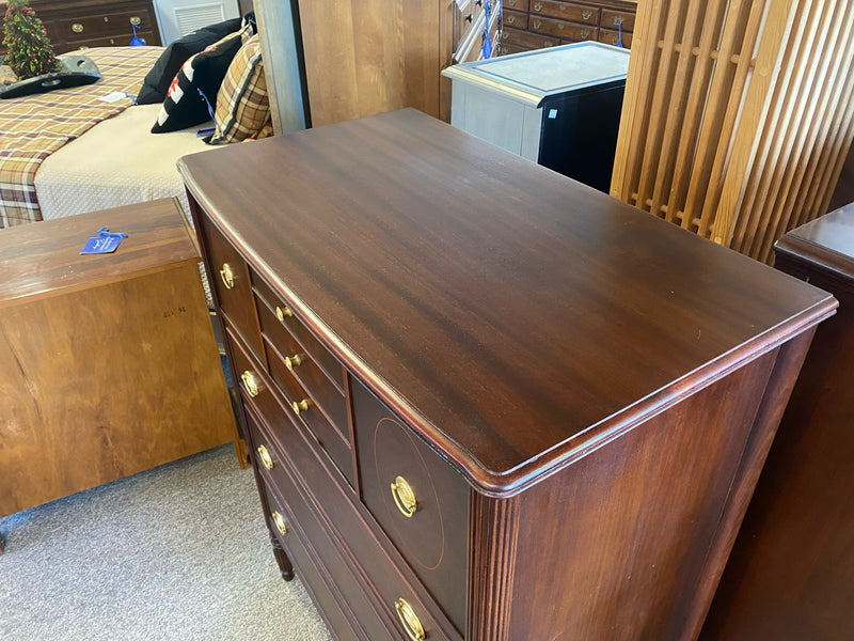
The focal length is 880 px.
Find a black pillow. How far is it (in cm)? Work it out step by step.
Position in the image: (179, 58)
Opposite edges: (137, 98), (239, 18)
Apparent span = √((239 − 137)² + (98 − 18)²) = 130 px
Real span ≈ 55.0 cm
Depth = focal length × real span ÷ apparent span = 880 × 55.0 ÷ 130 = 372.3 cm
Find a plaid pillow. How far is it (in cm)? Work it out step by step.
Position in the image: (241, 97)
Opposite edges: (232, 141), (256, 35)
Apparent span = √((256 − 232)² + (141 − 35)²) = 109 px
Real span ≈ 36.0 cm
Depth = focal length × real span ÷ apparent span = 880 × 36.0 ÷ 109 = 290.6 cm
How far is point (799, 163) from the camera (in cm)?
149.1
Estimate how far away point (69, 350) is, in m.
2.20
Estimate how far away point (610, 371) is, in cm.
100.8
